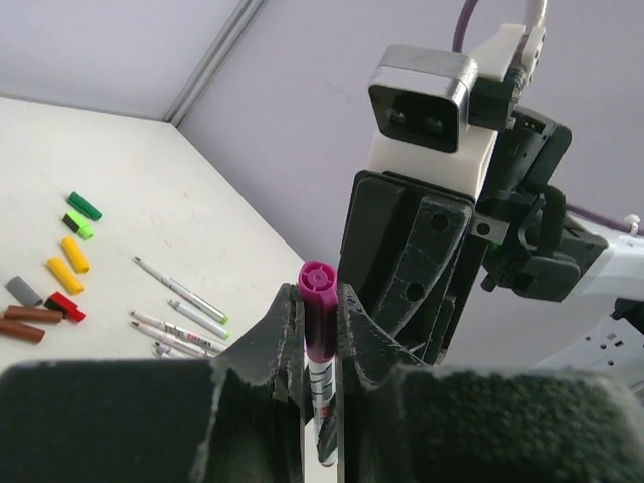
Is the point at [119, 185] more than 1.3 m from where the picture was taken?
No.
